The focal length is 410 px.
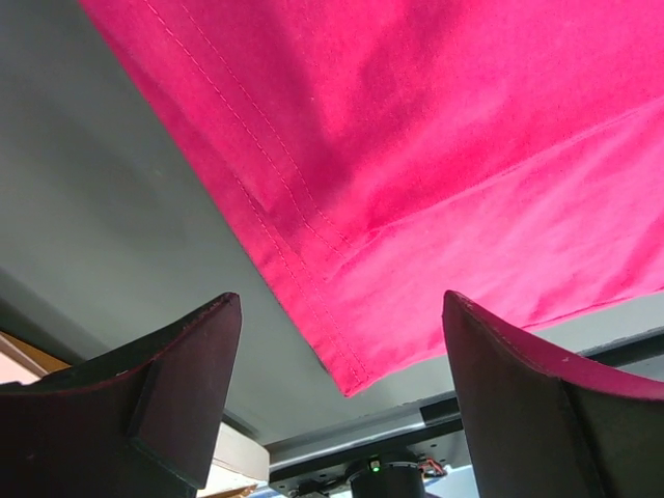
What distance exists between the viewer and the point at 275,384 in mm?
260

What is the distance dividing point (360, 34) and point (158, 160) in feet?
0.268

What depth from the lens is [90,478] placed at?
0.066m

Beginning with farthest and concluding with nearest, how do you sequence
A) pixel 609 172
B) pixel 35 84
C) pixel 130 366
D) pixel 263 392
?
pixel 263 392, pixel 609 172, pixel 35 84, pixel 130 366

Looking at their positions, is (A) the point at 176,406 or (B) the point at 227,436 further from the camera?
(B) the point at 227,436

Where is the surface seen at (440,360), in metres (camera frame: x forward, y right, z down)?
(0.265, 0.068, 0.073)

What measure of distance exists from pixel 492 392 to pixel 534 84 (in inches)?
4.09

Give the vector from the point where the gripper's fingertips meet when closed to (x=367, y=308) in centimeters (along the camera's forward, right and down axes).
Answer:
(6.6, 1.5, 1.2)

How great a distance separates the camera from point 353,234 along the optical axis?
0.567 ft

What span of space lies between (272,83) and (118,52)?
0.147 ft

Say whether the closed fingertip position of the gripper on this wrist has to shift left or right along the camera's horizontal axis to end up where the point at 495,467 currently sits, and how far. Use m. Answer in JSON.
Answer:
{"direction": "right", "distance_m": 0.037}

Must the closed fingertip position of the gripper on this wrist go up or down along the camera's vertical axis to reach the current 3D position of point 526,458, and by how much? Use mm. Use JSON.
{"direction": "down", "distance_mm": 22}

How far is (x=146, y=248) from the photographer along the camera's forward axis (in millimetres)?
172

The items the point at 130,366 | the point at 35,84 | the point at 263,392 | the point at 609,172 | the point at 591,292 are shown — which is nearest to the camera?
the point at 130,366

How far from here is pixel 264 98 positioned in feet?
0.428

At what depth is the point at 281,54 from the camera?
0.399 feet

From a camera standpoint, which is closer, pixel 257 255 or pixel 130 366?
pixel 130 366

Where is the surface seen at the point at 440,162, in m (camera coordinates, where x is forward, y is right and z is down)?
(0.154, 0.039, -0.033)

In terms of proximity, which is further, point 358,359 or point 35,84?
point 358,359

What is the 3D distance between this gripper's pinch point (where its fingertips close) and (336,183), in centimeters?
4.5

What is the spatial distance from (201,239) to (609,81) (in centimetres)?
16.5

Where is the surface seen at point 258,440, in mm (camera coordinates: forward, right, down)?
(316, -62, 150)

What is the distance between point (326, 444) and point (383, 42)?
1.026 ft

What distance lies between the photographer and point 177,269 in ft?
0.597

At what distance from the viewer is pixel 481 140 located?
0.490 feet

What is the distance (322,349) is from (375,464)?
165mm

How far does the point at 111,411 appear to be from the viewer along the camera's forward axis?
0.067 m
